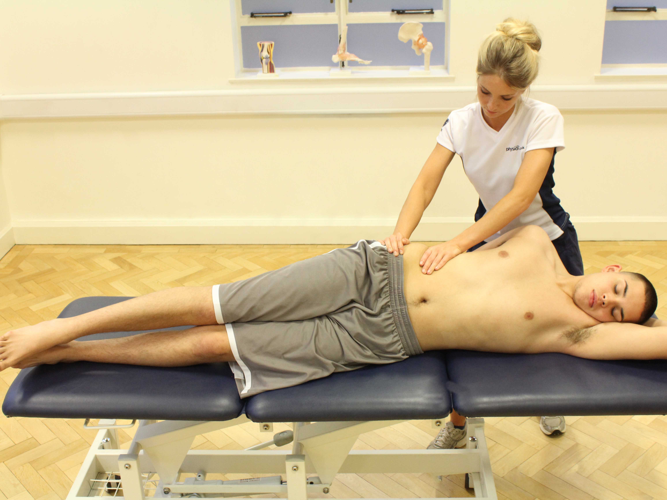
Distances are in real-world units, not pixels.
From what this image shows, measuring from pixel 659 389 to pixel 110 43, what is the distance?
9.78 ft

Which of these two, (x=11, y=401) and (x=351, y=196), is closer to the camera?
(x=11, y=401)

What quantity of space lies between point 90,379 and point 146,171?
7.04 ft

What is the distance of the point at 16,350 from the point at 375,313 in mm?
866

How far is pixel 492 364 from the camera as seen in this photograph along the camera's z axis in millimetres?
1534

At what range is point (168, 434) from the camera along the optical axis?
4.90 feet

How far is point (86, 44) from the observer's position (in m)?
3.25

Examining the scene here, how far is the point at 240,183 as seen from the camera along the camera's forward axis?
3444mm

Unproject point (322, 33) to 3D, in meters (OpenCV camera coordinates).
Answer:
(-0.11, -2.18, 6.29)

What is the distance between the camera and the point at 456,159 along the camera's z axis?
10.8 ft

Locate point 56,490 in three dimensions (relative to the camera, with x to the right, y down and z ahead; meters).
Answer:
(-0.81, 0.70, 1.84)

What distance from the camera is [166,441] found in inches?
59.5

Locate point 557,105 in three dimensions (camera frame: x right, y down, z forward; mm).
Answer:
(1143, -738, 3146)

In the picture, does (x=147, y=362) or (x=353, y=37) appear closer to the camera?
(x=147, y=362)

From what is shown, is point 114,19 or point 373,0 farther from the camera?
point 373,0

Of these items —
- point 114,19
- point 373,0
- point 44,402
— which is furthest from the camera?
point 373,0

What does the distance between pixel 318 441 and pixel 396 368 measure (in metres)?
0.25

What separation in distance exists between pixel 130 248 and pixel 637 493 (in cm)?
277

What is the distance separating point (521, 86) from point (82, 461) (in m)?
1.70

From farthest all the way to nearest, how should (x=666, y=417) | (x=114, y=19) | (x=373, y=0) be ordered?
(x=373, y=0) > (x=114, y=19) > (x=666, y=417)

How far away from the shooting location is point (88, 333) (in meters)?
1.55

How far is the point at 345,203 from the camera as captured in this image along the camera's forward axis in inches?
136

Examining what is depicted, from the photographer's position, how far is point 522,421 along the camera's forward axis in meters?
2.09
